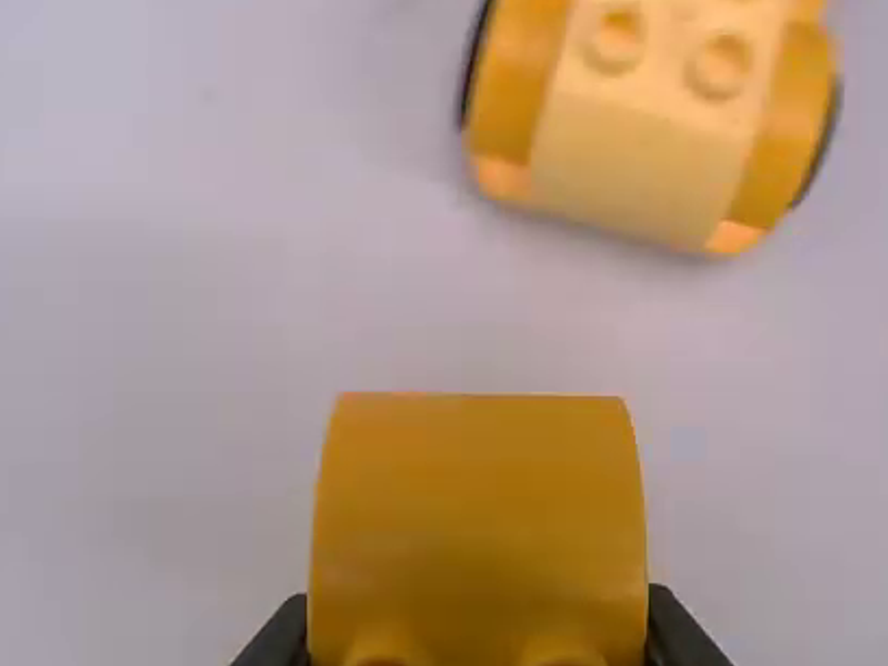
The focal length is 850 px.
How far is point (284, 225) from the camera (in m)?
0.169
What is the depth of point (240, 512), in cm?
16.9
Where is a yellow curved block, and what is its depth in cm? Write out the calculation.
Location: (477, 538)
Endpoints: (310, 620), (645, 620)
Size in pixels = 645 - 310 = 335 px
Physical size ≈ 3.1 cm
Distance = focal length * physical size / size in pixels = 850 * 3.1 / 335 = 7.9 cm
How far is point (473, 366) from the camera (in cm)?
16.7
